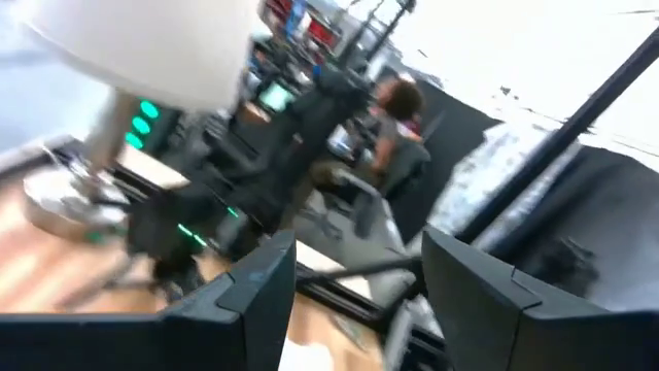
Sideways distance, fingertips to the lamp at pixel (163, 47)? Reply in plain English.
18.8 cm to the left.
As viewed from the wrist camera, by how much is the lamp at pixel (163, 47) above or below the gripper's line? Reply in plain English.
Roughly 7.5 cm up.
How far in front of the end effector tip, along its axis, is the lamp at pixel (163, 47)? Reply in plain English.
Around 28.0 cm to go.
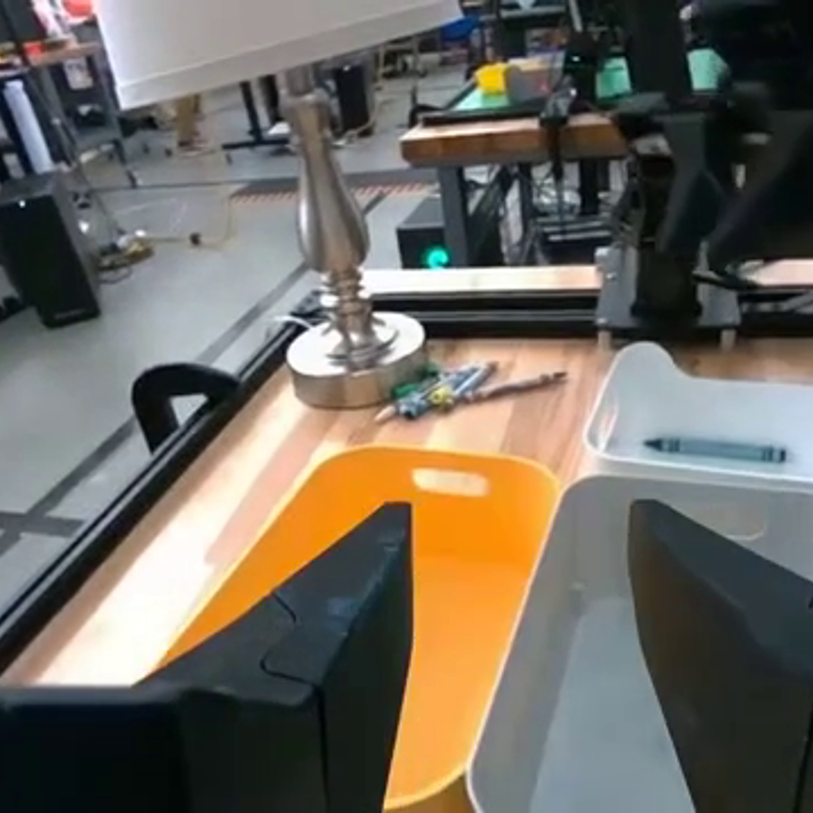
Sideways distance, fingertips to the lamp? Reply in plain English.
17.6 cm to the left.
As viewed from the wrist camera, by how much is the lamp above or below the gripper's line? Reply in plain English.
Roughly 11.4 cm up.
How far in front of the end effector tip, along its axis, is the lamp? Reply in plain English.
Around 39.0 cm to go.
